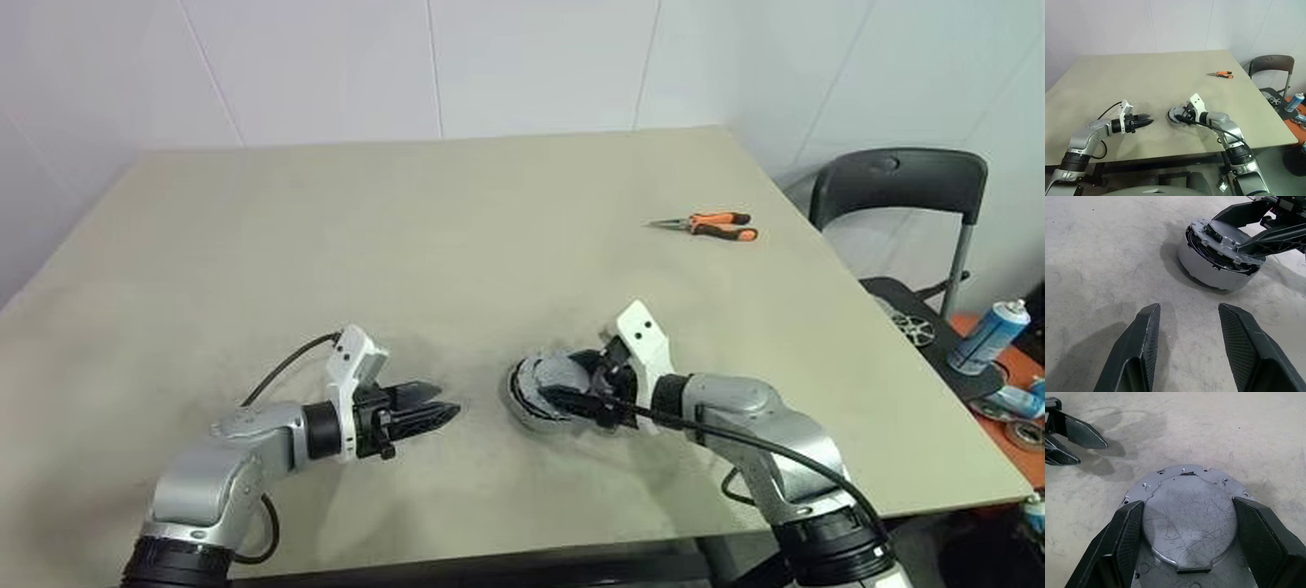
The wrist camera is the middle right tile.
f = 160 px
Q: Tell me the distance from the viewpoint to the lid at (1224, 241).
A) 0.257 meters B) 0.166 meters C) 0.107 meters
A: B)
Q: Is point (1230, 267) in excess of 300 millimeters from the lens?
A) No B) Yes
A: A)
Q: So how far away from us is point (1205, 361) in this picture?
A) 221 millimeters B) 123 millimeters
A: B)
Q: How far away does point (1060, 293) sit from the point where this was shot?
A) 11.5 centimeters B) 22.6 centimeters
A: A)
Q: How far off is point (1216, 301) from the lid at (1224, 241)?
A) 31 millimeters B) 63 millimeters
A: B)
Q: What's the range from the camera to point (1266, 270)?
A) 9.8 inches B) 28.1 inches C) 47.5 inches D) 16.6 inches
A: A)
